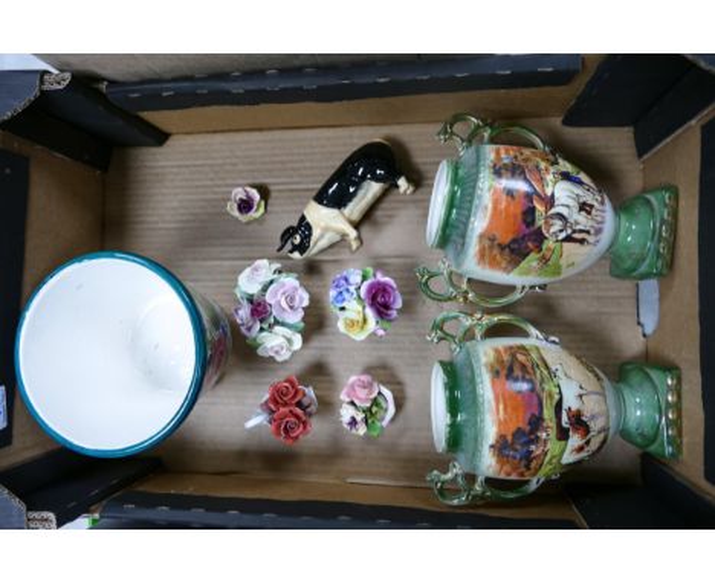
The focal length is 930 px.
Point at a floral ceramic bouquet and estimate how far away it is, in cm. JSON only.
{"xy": [271, 309], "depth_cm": 82.3}
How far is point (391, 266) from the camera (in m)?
0.854
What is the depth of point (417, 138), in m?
0.848
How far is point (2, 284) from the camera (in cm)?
75.2
